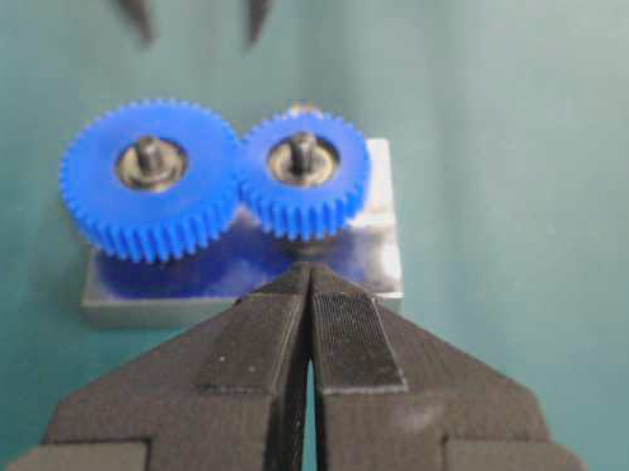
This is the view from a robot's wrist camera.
estimated depth of the point at (66, 235) ... 16.9 inches.
the point at (549, 260) camera depth ... 16.2 inches.
camera depth of the point at (187, 23) ... 21.1 inches.
larger camera distance the point at (332, 156) or the point at (619, 70) ... The point at (619, 70).
line length the point at (66, 235) to the point at (332, 156) ... 6.1 inches.
